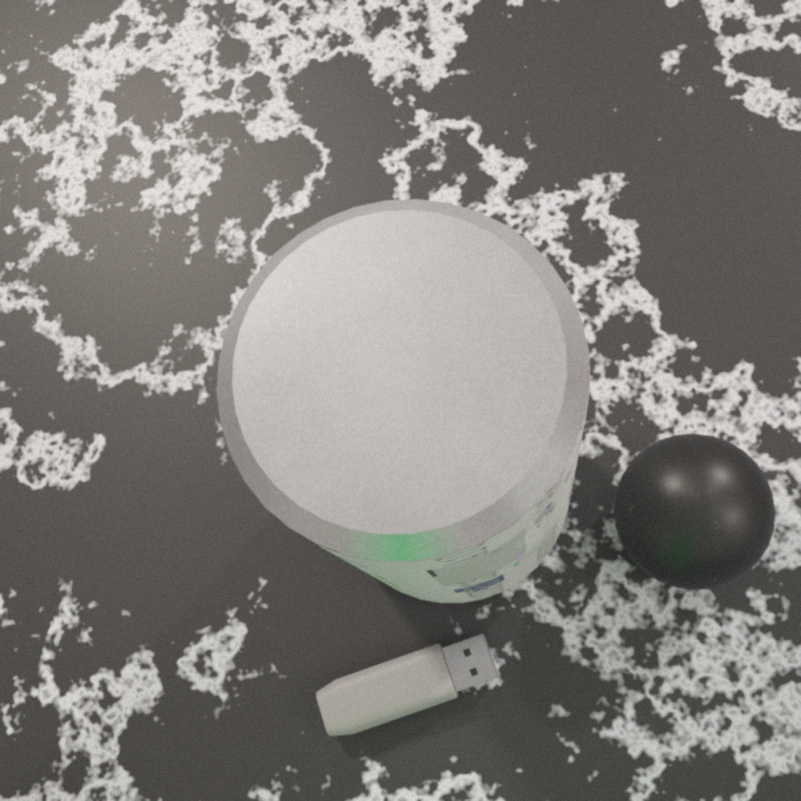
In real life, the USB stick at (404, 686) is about 5 cm long.
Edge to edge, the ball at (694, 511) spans 4 cm.
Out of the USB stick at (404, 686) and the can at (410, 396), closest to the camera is the can.
